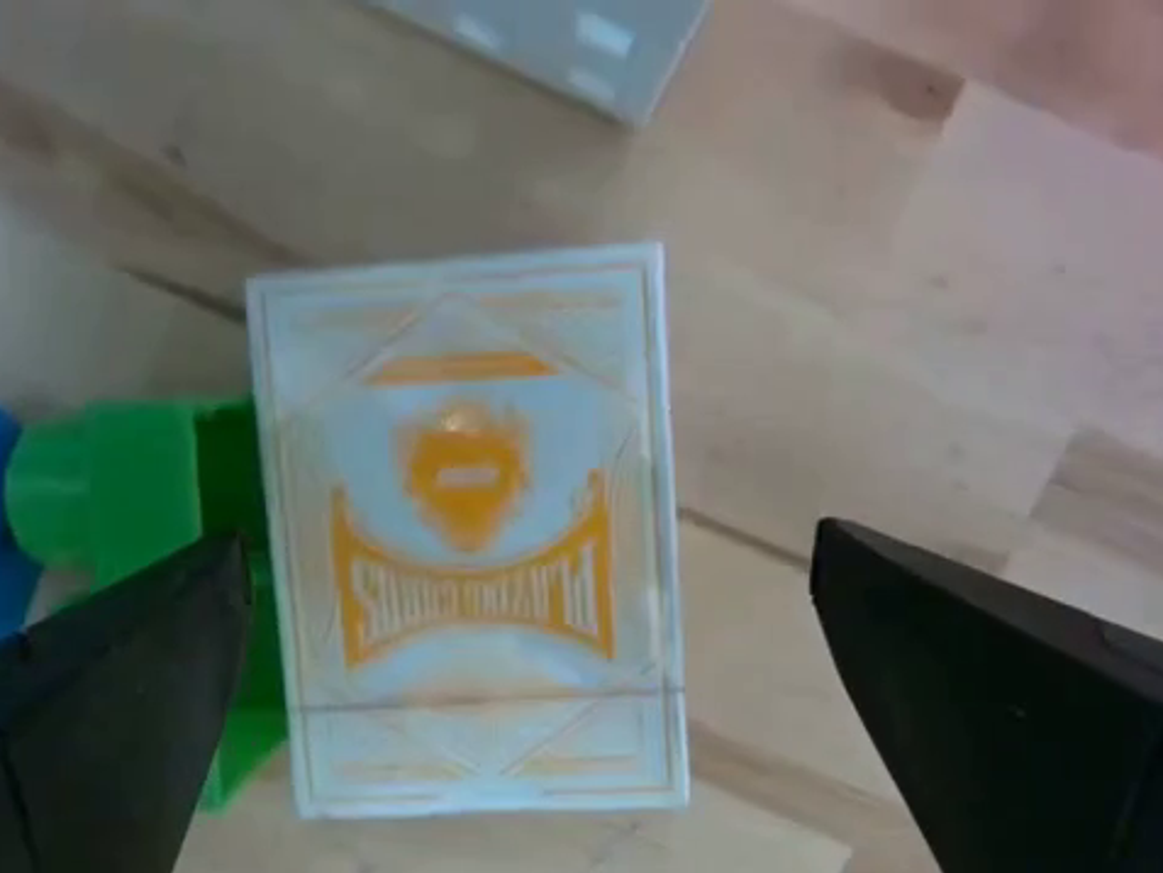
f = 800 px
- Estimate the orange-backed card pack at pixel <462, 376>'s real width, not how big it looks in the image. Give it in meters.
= 0.064
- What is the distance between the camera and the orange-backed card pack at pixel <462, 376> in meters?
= 0.124
